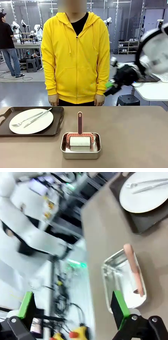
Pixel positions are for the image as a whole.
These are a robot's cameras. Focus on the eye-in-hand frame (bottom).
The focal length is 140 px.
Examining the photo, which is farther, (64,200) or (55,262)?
(64,200)

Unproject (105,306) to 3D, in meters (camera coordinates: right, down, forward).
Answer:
(0.079, 0.178, 0.458)

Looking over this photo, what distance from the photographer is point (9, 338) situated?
0.083m

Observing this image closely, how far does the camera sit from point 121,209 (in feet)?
1.758

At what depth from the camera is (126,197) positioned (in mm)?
536

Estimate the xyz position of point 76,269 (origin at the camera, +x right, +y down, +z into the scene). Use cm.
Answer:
(-4.9, 9.0, 91.7)

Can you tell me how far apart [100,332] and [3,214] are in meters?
0.709

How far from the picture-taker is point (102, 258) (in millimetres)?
561

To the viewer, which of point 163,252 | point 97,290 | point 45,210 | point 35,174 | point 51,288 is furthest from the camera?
point 45,210

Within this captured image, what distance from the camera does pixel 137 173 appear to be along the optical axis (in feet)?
1.701

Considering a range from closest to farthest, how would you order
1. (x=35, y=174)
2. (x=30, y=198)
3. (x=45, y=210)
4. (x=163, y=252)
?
(x=163, y=252)
(x=35, y=174)
(x=45, y=210)
(x=30, y=198)

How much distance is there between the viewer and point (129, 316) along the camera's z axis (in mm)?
94

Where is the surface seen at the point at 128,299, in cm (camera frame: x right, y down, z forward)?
(14.0, 13.4, 40.1)

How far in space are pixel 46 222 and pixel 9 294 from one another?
1.395 m

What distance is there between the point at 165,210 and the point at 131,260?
9.63 inches

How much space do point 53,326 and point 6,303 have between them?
5.191 feet

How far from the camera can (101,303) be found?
47.9 centimetres

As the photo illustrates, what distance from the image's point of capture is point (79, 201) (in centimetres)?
188.7

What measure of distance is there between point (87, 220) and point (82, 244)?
0.800ft

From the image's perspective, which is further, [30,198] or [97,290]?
[30,198]

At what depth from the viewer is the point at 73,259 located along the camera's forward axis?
2.868 feet

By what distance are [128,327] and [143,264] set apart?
1.173ft

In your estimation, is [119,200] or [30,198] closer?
[119,200]
